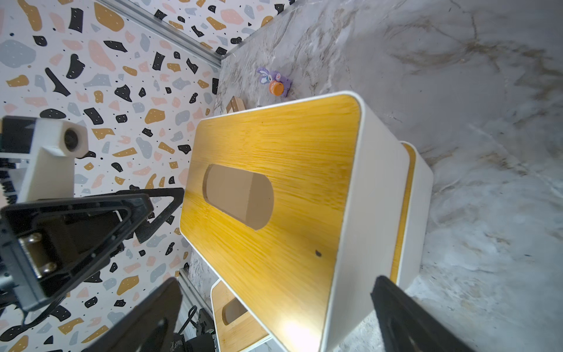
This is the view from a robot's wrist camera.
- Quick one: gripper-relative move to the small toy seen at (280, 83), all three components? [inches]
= right: 0, then up: 3, then forward: 14
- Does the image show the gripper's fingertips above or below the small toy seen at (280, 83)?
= below
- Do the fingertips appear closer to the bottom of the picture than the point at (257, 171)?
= yes
